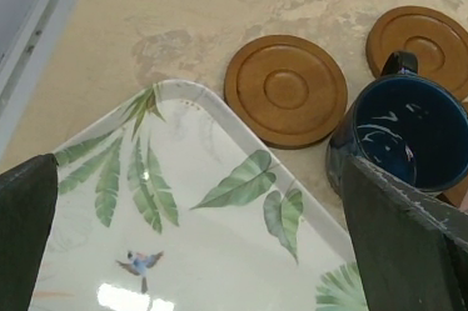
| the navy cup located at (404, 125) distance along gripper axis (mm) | 153 |
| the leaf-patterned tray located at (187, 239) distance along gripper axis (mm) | 78 |
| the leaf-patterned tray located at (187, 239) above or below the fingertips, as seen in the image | below |
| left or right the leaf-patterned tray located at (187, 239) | left |
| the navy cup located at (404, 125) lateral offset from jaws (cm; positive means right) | 15.3 |
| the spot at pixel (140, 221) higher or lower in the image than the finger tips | lower |
